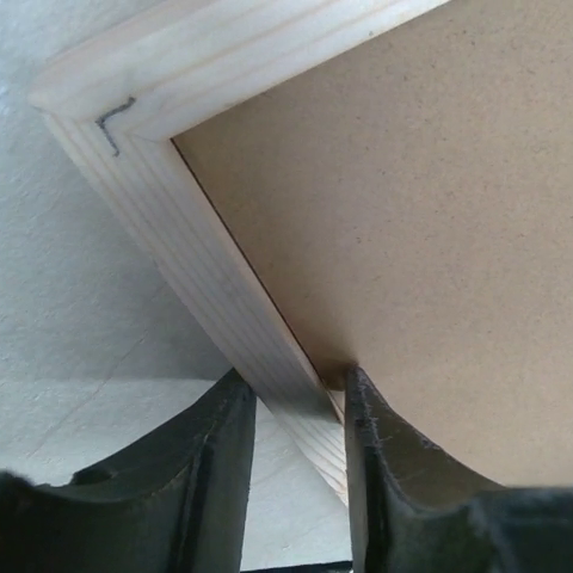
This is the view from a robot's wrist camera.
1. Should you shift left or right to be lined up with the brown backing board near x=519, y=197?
Right
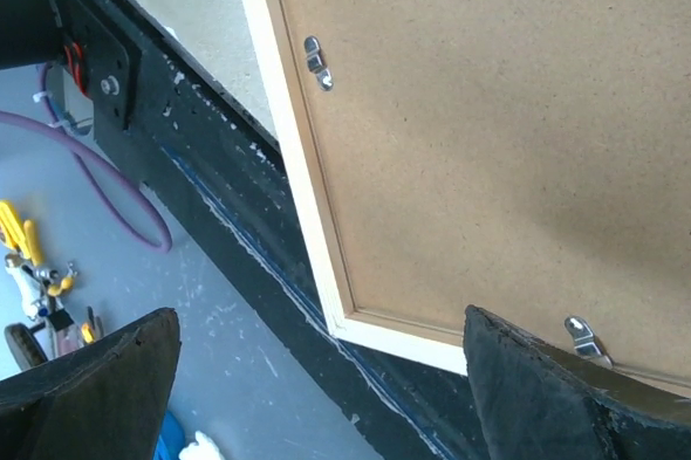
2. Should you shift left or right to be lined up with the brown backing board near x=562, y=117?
Right
